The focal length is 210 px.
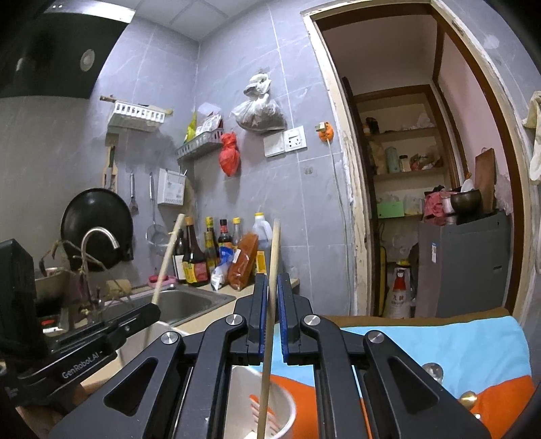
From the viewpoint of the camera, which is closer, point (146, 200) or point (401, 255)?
point (146, 200)

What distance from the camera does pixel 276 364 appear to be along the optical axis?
0.26m

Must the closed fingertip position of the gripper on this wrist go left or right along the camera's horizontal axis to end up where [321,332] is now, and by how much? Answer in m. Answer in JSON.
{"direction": "right", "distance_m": 0.019}

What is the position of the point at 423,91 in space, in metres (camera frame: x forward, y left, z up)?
(1.240, -1.466, 1.272)

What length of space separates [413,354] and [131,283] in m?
0.93

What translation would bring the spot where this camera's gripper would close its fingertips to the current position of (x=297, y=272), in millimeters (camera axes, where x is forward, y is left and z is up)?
(613, -105, -134)

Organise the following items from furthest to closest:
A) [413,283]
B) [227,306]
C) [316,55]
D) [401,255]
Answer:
1. [401,255]
2. [413,283]
3. [316,55]
4. [227,306]

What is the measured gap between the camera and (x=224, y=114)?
35.13 inches

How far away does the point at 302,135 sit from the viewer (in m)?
0.69

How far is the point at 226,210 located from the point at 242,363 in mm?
874

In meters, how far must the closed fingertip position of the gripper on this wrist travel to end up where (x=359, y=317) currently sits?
0.31

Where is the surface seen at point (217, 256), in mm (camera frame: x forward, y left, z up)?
(849, 214, -128)

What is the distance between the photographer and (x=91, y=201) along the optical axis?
0.54 metres

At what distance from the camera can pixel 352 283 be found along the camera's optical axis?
25.17 inches

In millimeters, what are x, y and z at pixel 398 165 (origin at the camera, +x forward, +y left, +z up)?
(1566, -1177, 541)

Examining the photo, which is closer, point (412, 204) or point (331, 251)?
point (331, 251)

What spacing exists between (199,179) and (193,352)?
1037 millimetres

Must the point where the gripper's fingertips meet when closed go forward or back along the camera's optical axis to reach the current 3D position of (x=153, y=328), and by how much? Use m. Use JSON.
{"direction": "forward", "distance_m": 0.048}

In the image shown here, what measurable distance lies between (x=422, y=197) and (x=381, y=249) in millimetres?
660

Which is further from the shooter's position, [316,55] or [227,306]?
[316,55]

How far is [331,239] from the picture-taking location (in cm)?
67.1

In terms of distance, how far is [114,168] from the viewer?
0.65 metres

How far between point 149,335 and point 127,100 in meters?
1.02

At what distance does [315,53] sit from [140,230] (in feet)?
3.43

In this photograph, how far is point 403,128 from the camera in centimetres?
151.3

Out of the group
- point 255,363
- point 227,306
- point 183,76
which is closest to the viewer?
point 255,363

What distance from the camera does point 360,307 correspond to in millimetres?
633
